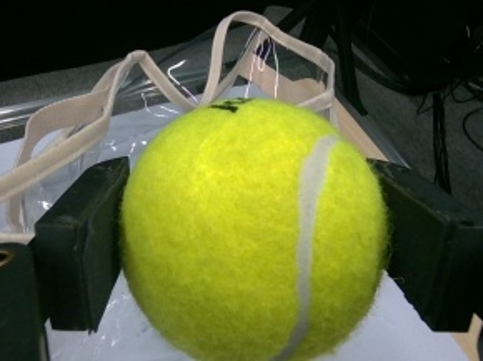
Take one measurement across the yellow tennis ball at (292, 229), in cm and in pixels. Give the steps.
Real size ≈ 6.0 cm
Endpoints: (122, 229), (387, 229)
Size in pixels = 387 - 122 = 265 px
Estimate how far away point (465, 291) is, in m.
0.071
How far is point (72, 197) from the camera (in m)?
0.080
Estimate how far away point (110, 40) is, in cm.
120.6
